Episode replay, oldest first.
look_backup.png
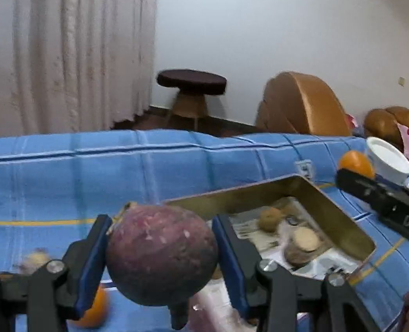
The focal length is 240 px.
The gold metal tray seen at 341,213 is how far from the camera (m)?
0.25 meters
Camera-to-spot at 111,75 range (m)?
1.65 meters
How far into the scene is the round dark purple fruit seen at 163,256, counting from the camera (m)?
0.09 meters
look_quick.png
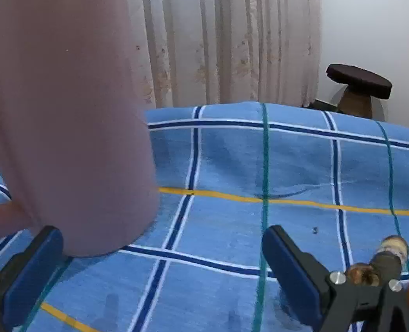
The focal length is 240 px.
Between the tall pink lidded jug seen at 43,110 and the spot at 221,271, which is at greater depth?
the spot at 221,271
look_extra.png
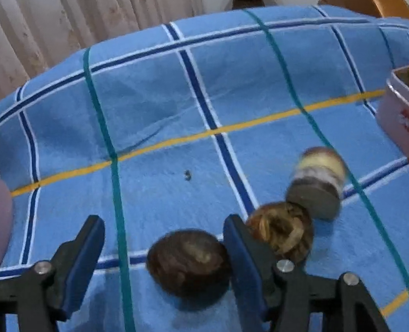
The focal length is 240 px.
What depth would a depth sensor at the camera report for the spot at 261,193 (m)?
0.15 meters
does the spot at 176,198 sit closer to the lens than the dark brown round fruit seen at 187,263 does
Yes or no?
no
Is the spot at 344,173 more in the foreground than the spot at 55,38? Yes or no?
yes
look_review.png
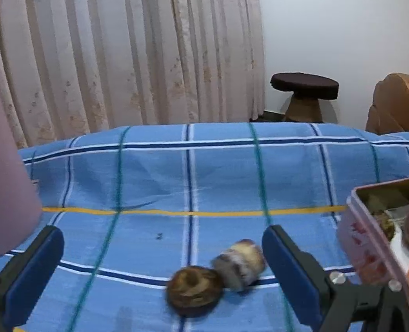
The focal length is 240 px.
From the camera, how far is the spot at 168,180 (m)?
0.26 meters
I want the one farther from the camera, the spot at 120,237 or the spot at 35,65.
the spot at 35,65
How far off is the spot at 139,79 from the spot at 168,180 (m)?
0.99 meters
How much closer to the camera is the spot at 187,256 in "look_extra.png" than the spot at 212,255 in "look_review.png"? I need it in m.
0.10 meters
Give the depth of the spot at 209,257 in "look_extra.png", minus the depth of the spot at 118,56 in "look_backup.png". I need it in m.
-1.58 meters
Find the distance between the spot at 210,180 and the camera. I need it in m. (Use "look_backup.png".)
0.29 meters
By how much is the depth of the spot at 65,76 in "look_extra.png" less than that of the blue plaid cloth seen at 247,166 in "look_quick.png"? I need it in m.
0.07 meters
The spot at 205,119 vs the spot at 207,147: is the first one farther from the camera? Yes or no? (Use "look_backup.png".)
yes
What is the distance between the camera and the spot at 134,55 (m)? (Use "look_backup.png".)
1.87 meters
